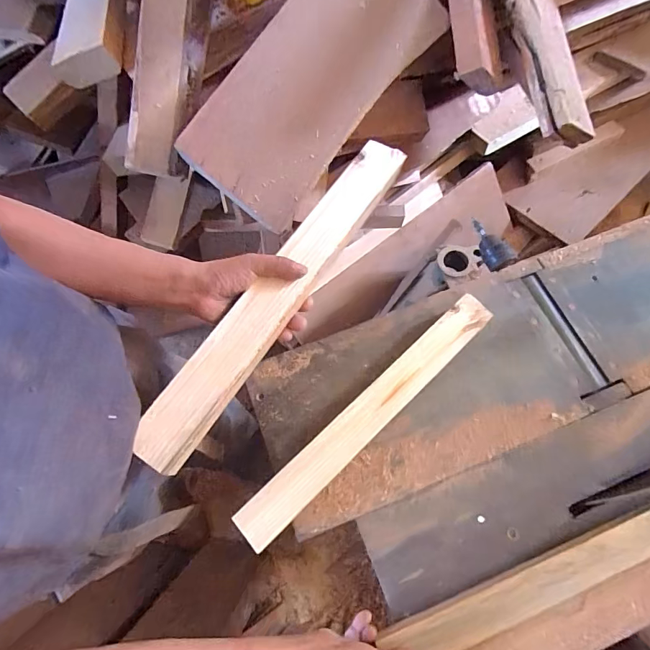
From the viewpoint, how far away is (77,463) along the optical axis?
0.337 metres

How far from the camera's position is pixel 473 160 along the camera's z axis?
1242 mm

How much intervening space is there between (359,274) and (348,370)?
1.675 feet

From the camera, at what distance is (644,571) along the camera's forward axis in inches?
19.32

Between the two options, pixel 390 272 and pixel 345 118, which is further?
pixel 390 272

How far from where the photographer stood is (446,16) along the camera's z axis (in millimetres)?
672

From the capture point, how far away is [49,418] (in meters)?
0.315

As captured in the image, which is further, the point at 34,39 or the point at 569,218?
the point at 569,218

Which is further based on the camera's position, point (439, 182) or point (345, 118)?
point (439, 182)

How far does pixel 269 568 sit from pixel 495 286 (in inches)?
38.52

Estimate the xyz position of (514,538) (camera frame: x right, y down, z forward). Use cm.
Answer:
(25.1, 28.3, 54.1)

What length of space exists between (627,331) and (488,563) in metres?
0.422

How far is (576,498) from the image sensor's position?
1.821ft

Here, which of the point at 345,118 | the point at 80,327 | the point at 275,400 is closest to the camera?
the point at 80,327

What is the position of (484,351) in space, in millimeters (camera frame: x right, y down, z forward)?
(251, 42, 642)

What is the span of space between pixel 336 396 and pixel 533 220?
0.899 meters

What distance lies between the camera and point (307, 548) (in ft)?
3.808

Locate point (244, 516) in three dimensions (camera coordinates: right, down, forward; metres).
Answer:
(-0.103, 0.245, 0.523)

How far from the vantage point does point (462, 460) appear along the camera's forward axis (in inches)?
22.85

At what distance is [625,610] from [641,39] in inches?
53.84

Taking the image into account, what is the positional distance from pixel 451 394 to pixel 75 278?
514 mm

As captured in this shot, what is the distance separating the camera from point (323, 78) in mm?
705

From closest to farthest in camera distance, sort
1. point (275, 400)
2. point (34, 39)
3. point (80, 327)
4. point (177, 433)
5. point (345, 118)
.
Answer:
point (80, 327), point (177, 433), point (275, 400), point (345, 118), point (34, 39)
